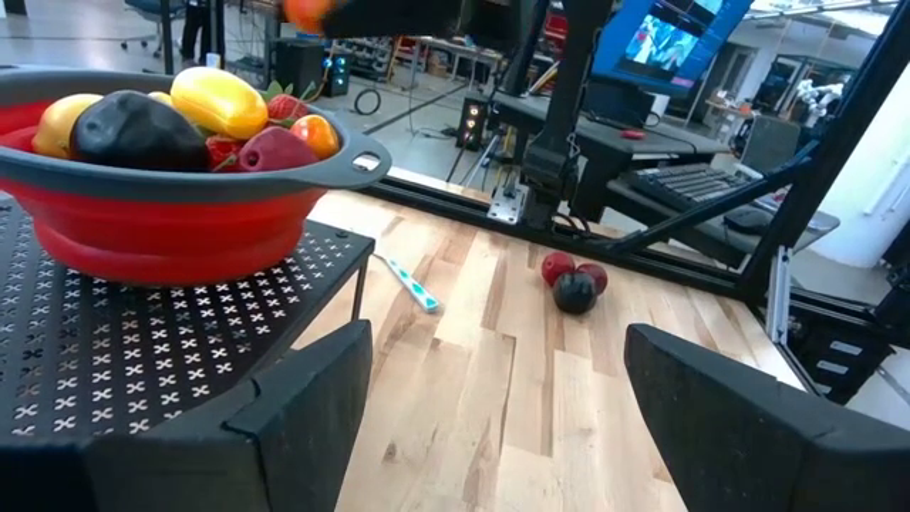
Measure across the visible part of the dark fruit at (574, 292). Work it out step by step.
True size ≈ 4.7 cm
Edge pixels: (553, 292), (596, 292)
Size in pixels = 596 - 553 = 43 px
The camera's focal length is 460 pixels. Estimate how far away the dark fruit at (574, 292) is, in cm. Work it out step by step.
Depth = focal length × true size / size in pixels = 460 × 4.7 / 43 = 50.3 cm
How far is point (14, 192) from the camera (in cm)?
17.2
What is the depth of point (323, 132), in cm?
24.8
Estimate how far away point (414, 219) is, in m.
0.56
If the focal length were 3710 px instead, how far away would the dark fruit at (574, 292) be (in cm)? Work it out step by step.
Depth = focal length × true size / size in pixels = 3710 × 4.7 / 43 = 405.5 cm
